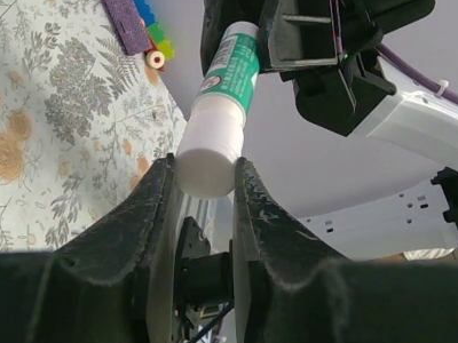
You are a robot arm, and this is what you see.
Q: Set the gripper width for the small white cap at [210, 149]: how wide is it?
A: 1.7 cm
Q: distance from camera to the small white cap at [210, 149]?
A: 14.0 cm
